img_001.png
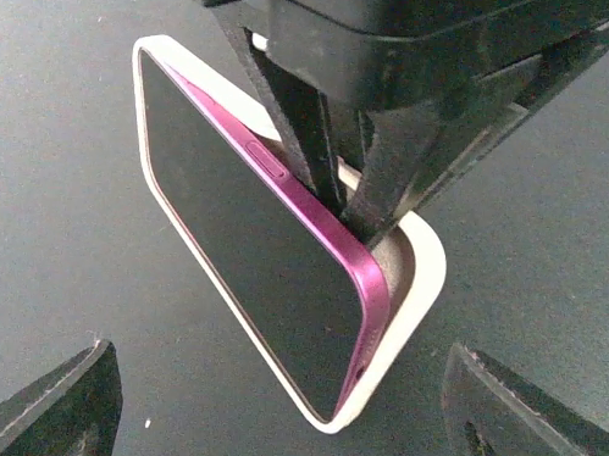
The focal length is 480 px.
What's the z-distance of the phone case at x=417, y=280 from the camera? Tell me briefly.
About 114 millimeters.
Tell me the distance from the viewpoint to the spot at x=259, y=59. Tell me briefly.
99 millimeters, roughly.
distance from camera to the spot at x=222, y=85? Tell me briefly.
Close to 150 millimeters.
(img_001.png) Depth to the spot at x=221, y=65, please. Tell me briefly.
258 millimeters from the camera.
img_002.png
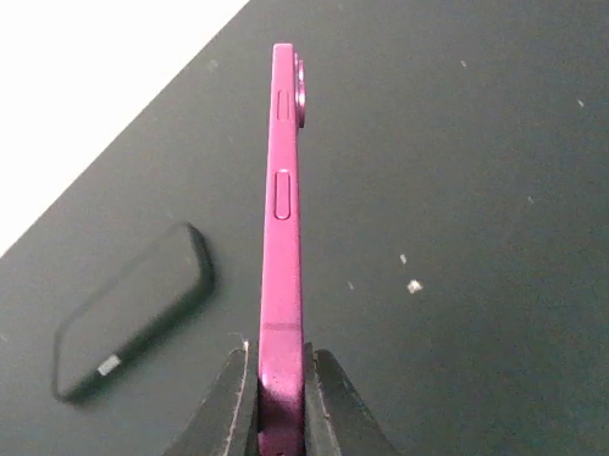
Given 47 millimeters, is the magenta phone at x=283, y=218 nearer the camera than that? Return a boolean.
false
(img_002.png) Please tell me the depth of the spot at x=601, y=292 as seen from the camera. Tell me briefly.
The depth is 193 millimeters.
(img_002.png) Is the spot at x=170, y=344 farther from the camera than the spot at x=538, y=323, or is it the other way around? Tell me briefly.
It would be the spot at x=170, y=344.
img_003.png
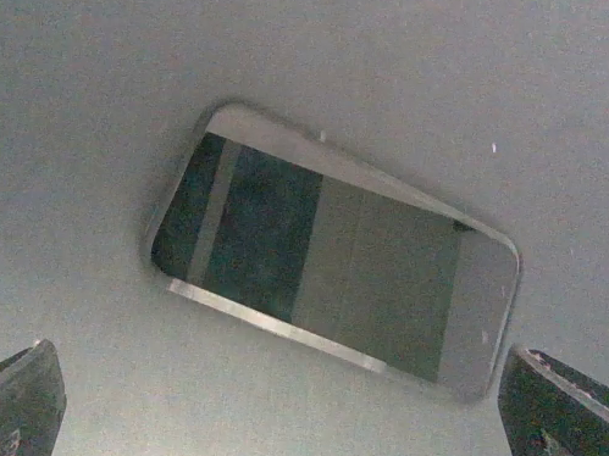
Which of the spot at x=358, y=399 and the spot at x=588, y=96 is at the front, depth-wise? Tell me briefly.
The spot at x=358, y=399, by the look of it.
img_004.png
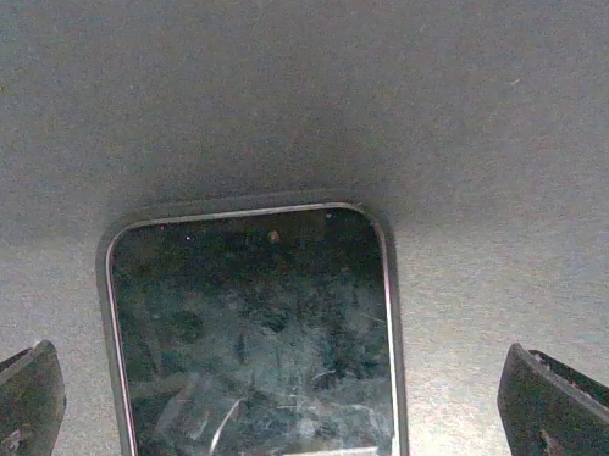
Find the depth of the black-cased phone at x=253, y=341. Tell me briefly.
Depth: 131 millimeters.
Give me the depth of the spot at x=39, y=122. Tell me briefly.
Approximately 121 millimeters.
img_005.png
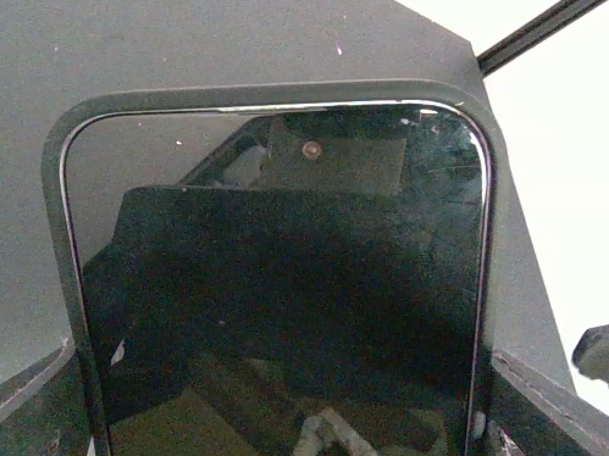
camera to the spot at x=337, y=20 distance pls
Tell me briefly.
Close to 559 millimeters.
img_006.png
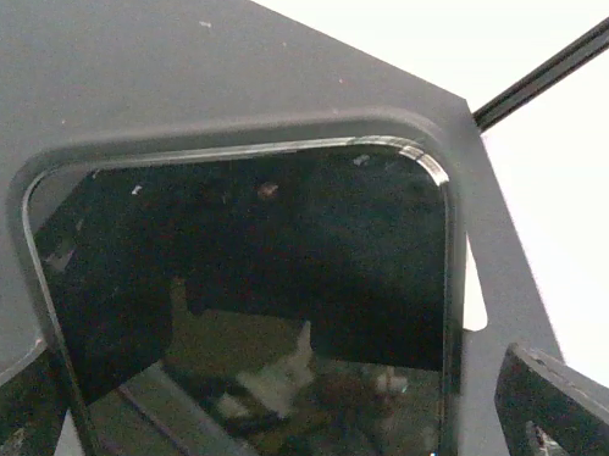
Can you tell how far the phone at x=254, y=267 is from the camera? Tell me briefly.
About 86 millimeters.
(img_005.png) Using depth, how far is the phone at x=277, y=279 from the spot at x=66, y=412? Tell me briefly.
The distance is about 44 millimeters.
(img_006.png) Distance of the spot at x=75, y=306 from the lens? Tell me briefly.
It's about 88 millimeters away.
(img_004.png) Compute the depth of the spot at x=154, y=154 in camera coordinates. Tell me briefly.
Roughly 125 millimeters from the viewpoint.
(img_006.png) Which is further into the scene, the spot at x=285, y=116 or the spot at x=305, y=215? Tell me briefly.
The spot at x=285, y=116 is further away.
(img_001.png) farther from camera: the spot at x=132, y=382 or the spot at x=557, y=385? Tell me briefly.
The more distant is the spot at x=132, y=382.
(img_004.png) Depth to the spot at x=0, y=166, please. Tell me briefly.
122 millimeters, roughly.
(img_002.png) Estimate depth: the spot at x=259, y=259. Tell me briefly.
I'd estimate 315 millimeters.
